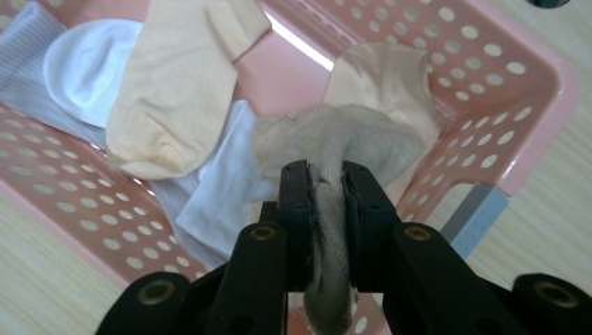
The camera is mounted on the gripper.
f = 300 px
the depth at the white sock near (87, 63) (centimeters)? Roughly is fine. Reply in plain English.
The white sock near (87, 63) lies at roughly 21 cm from the camera.

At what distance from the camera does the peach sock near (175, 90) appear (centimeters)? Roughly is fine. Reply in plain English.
The peach sock near (175, 90) is at a depth of 20 cm.

